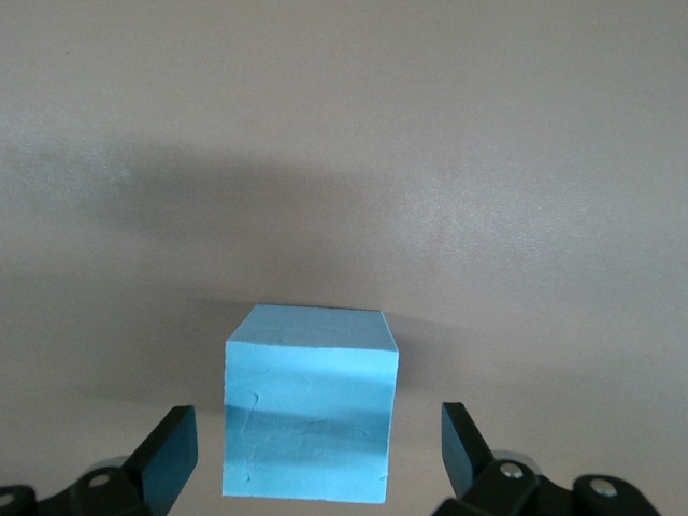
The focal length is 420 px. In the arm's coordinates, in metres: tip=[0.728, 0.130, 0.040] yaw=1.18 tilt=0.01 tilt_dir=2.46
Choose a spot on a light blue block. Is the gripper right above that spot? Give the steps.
Light blue block: pixel (312, 371)
Spot straight below the gripper: (319, 411)
Gap right in the image ≈ -0.002 m
Gap up in the image ≈ 0.022 m
Image right, in the arm's axes = (cos(yaw), sin(yaw)) = (cos(1.18), sin(1.18)) = (0.381, 0.925)
Image up, in the arm's axes = (-sin(yaw), cos(yaw)) = (-0.925, 0.381)
Move = gap right × image right + gap up × image up = -0.002 × (0.381, 0.925) + 0.022 × (-0.925, 0.381) = (-0.021, 0.007) m
Target = tip + move = (0.728, 0.130) + (-0.021, 0.007) = (0.707, 0.137) m
Length of the move = √((-0.021)² + 0.007²) = 0.022 m
Lined up (within 0.02 m)? 0.022 ≥ 0.02, so no
